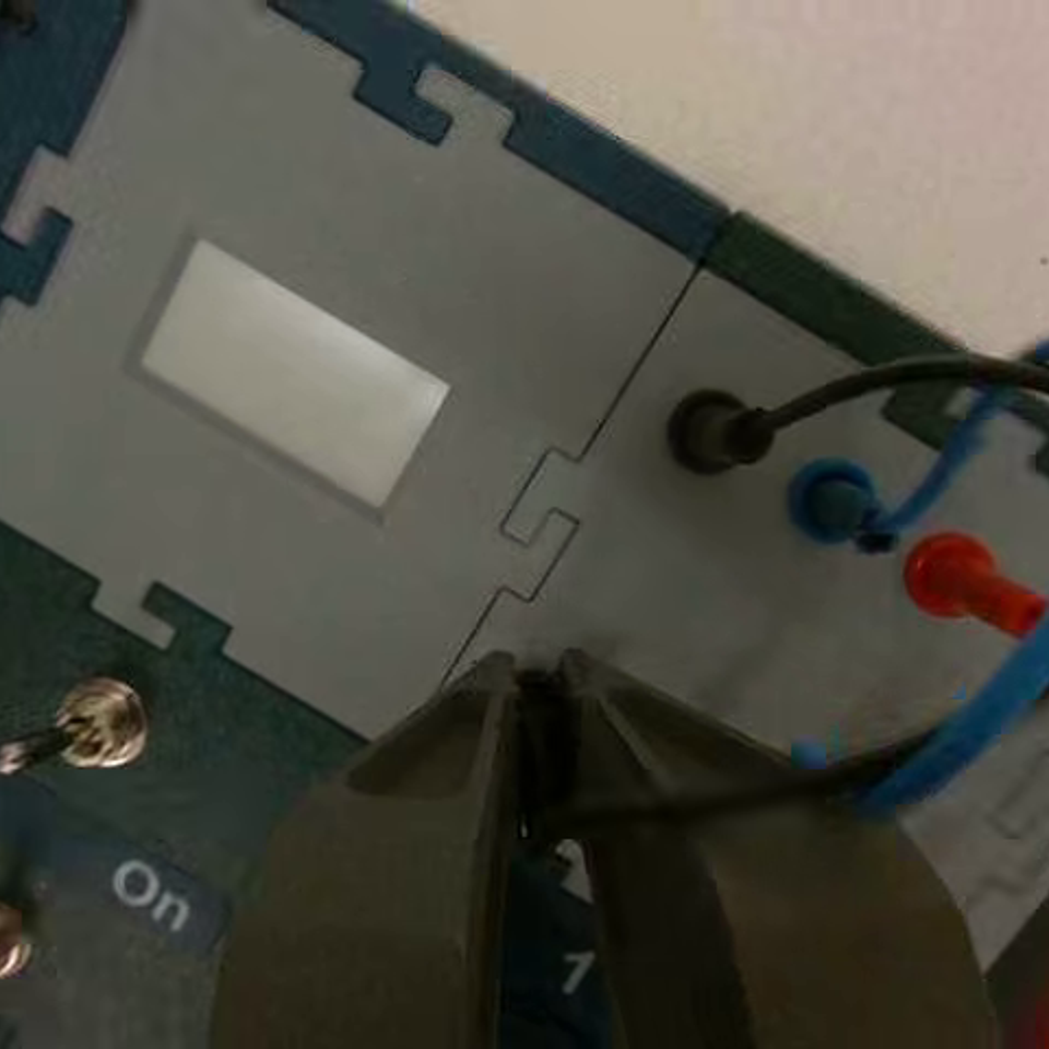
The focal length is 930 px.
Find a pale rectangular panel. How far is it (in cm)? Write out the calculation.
Location: (296, 379)
Edge pixels: (167, 304), (414, 449)
Size in the image = √((414 - 167)² + (449 - 304)²) = 286 px
Actual size ≈ 4.9 cm
Distance = focal length × actual size / size in the image = 930 × 4.9 / 286 = 15.9 cm
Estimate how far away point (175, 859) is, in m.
0.175
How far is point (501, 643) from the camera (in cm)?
16.2
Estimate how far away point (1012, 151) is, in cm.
14.5
